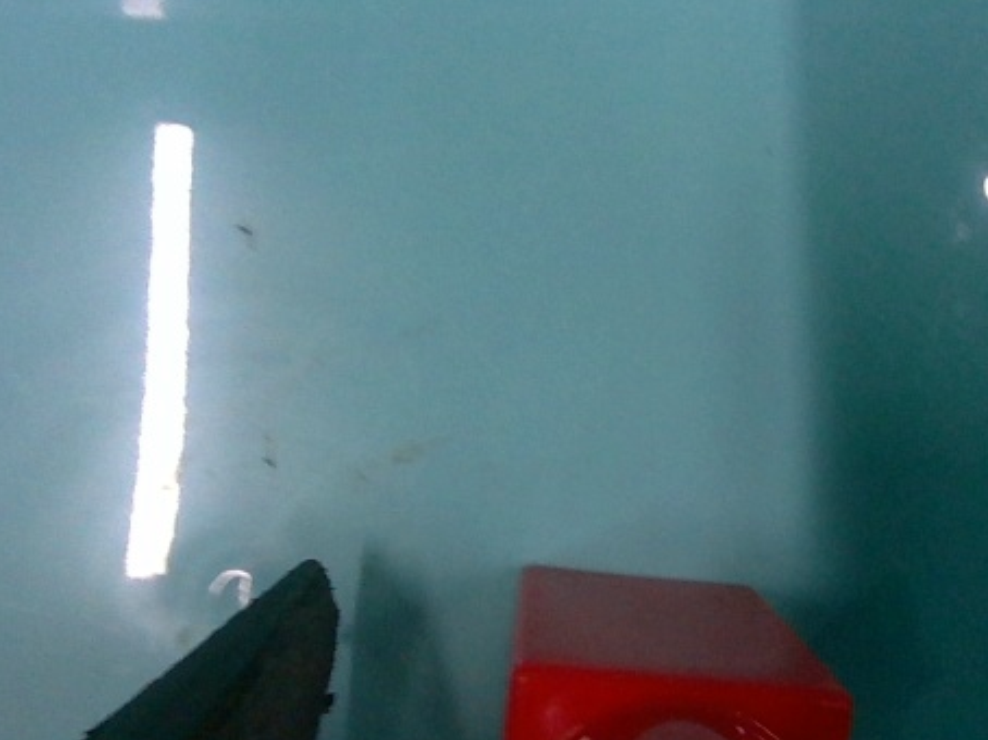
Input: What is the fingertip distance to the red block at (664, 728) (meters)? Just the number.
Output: 0.025
